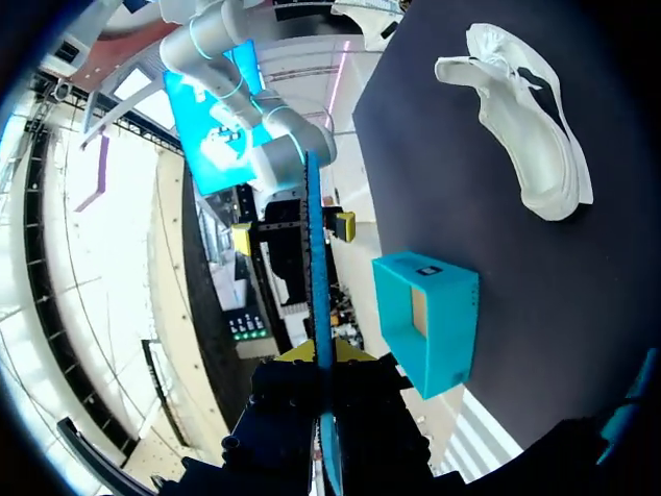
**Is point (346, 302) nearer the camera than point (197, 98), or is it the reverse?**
point (197, 98)

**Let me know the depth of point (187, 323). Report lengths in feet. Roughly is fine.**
15

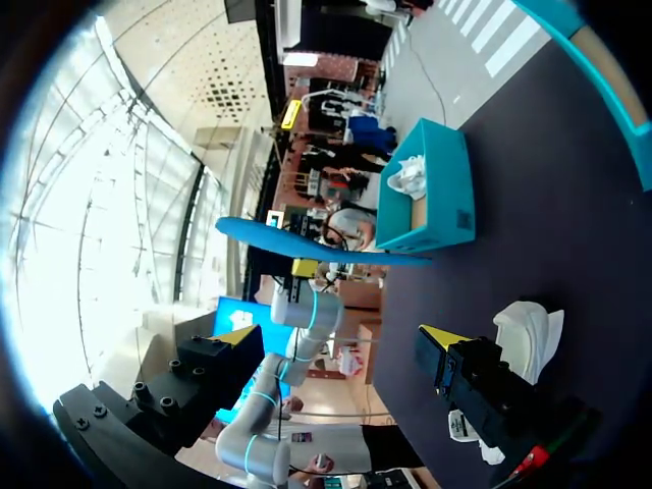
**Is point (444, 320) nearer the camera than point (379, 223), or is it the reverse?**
point (444, 320)

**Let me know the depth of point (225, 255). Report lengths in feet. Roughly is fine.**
19

